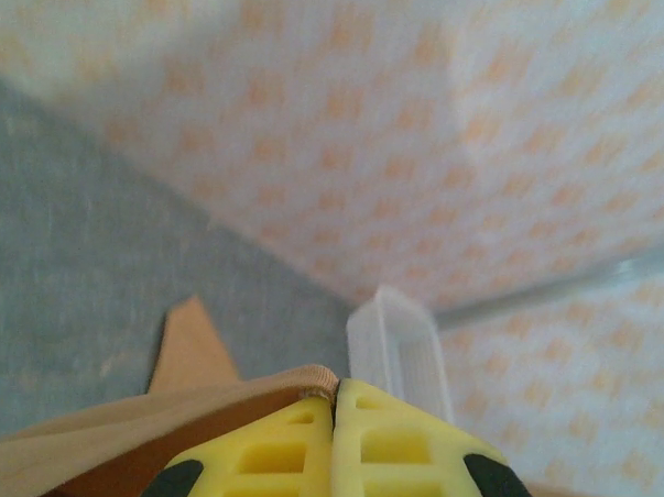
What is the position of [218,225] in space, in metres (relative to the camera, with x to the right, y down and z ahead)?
(-0.180, -0.036, 0.687)

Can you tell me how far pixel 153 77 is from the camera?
19.36 inches

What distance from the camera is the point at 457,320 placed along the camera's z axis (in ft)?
3.300

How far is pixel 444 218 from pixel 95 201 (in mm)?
519

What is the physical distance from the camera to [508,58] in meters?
0.481

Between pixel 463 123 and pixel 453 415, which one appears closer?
pixel 463 123

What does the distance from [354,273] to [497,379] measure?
1.246 feet

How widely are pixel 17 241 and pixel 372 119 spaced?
0.422 metres

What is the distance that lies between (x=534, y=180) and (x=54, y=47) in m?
0.644

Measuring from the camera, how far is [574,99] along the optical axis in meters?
0.527

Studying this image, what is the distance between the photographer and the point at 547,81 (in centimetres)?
50.7

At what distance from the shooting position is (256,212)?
0.702 metres

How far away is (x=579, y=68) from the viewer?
0.492 m

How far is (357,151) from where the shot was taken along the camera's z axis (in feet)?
1.956

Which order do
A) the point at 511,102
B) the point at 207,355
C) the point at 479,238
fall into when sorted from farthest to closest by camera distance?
the point at 479,238
the point at 207,355
the point at 511,102

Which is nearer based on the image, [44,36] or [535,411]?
[44,36]

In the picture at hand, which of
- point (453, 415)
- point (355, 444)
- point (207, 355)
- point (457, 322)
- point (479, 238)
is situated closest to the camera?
point (355, 444)

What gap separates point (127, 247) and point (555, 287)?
809 mm

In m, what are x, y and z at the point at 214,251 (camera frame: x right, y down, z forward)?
(-0.181, 0.004, 0.662)

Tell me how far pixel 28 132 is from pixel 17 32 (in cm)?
10.4

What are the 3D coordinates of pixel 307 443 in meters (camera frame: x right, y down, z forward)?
(-0.004, 0.031, 0.069)

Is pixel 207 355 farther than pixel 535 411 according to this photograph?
No

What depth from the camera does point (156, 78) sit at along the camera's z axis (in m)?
0.493
